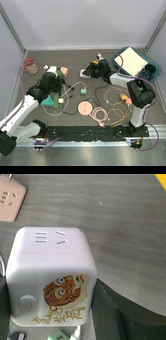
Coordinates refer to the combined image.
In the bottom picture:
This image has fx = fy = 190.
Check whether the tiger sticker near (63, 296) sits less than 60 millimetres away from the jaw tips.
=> yes
